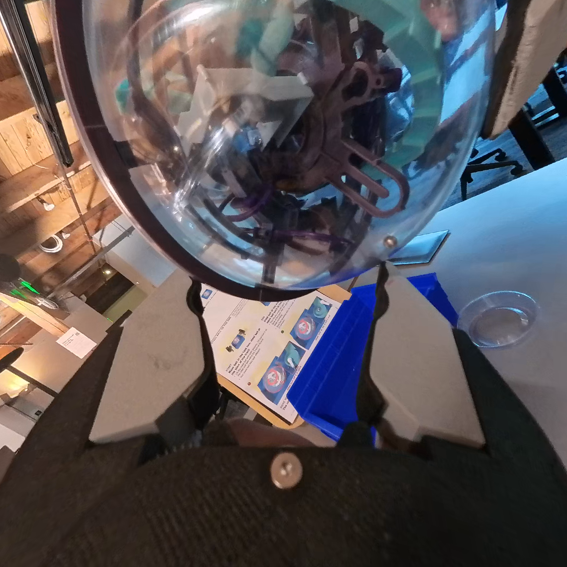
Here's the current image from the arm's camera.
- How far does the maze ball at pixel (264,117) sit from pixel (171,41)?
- Going straight from pixel (171,41) to the maze ball at pixel (264,117) covers 3.1 cm.
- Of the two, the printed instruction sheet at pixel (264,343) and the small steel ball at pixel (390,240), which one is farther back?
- Of the two, the printed instruction sheet at pixel (264,343) and the small steel ball at pixel (390,240), the farther is the printed instruction sheet.
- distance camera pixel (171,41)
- From where the picture was taken, pixel (171,41) is about 7.4 cm away.
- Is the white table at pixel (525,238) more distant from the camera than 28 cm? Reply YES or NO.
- YES
